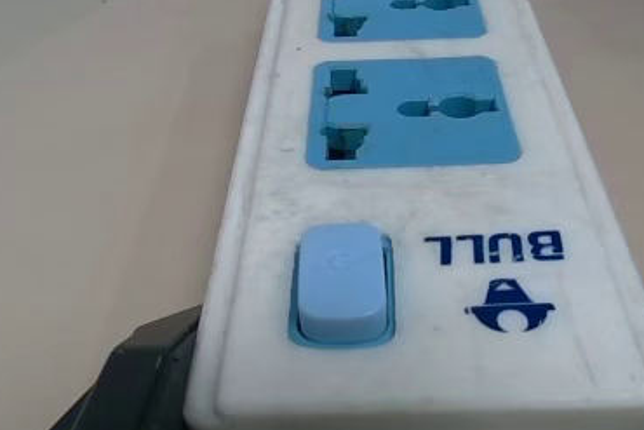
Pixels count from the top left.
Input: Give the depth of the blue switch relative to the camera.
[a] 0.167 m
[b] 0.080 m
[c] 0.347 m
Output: [b] 0.080 m
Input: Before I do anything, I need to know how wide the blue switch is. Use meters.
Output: 0.012 m
